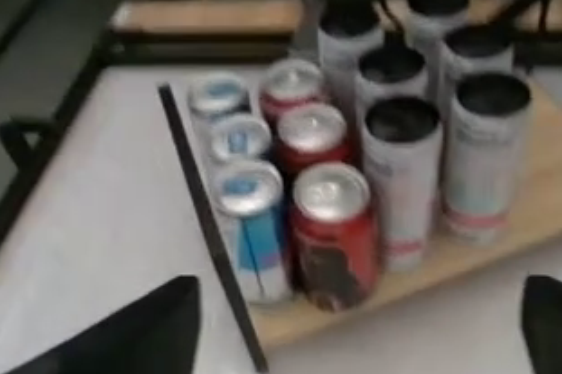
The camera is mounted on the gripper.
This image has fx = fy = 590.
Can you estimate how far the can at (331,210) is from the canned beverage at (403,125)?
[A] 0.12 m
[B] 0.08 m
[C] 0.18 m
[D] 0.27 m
[B] 0.08 m
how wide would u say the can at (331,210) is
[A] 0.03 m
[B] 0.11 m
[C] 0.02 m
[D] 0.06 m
[D] 0.06 m
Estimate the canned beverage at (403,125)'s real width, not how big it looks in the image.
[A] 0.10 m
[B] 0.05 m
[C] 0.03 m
[B] 0.05 m
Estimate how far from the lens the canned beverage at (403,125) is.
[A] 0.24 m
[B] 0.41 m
[B] 0.41 m
